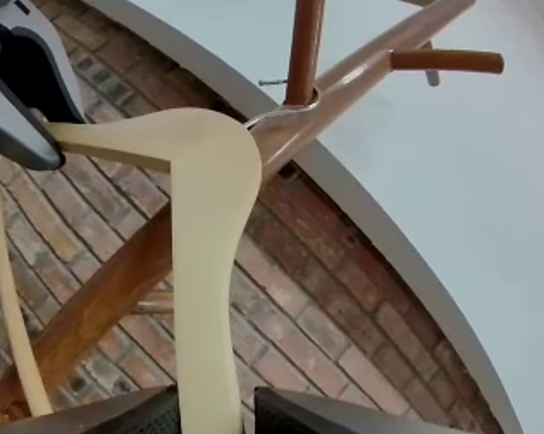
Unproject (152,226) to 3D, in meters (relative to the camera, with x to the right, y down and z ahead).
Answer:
(-0.069, 0.004, 0.140)

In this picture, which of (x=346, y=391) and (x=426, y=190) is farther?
(x=346, y=391)

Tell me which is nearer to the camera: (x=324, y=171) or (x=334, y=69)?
(x=334, y=69)

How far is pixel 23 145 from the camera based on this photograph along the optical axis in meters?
0.117

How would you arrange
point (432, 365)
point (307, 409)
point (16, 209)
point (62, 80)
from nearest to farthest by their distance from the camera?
point (307, 409), point (62, 80), point (16, 209), point (432, 365)

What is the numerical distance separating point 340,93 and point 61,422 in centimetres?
22.6

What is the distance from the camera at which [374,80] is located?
19.5 centimetres

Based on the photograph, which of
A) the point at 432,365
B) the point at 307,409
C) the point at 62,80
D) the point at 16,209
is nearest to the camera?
the point at 307,409

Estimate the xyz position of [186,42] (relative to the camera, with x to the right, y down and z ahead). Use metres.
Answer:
(-0.131, -0.297, 0.387)

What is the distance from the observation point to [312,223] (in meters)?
0.497

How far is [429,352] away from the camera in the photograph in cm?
50.1

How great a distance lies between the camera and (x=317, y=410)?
0.231 ft

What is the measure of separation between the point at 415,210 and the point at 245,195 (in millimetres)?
355

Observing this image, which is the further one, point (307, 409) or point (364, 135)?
point (364, 135)

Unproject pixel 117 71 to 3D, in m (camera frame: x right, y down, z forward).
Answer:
(-0.327, -0.338, 0.491)

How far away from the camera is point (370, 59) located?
192mm

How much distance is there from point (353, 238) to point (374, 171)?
166 mm

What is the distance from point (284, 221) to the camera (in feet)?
1.599

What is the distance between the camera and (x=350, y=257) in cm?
49.8

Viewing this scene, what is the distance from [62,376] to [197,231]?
0.135m

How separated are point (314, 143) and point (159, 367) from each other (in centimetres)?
45.4

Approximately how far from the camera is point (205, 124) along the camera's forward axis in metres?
0.129

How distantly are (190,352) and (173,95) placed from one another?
544 mm
